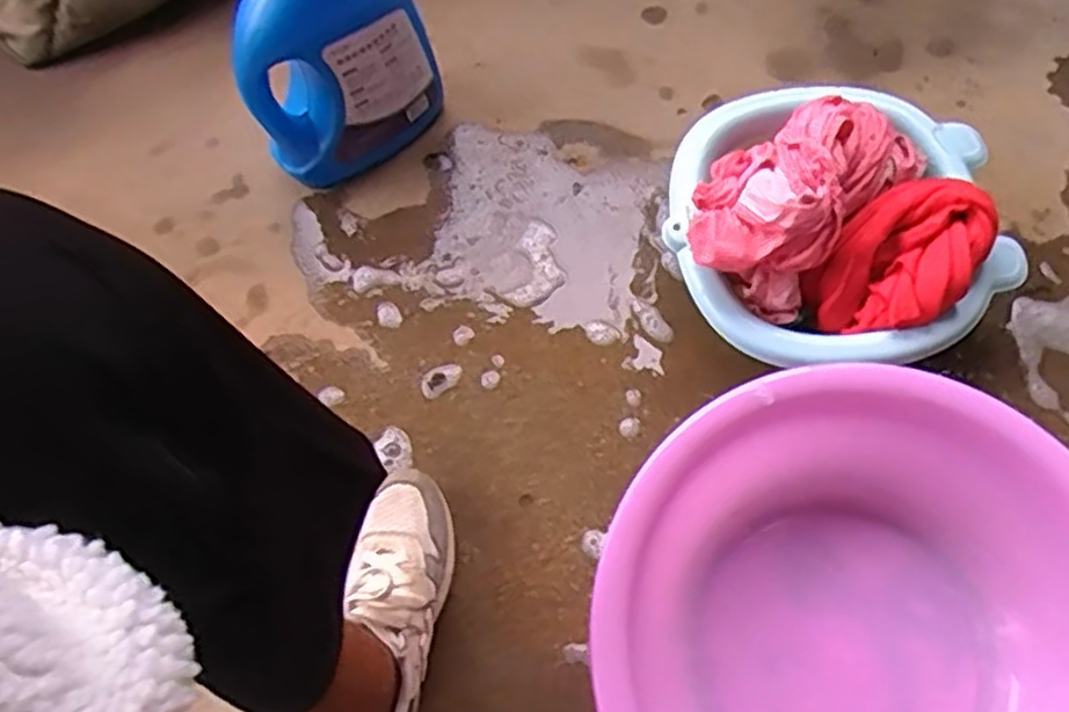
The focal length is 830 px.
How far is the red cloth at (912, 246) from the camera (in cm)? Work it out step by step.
Endpoints: (824, 333), (974, 184)
Physical size: about 17.6 cm
Size in pixels = sqrt((974 - 824)^2 + (333 - 184)^2) = 211 px
Depth = focal length * physical size / size in pixels = 830 * 17.6 / 211 = 69.2 cm
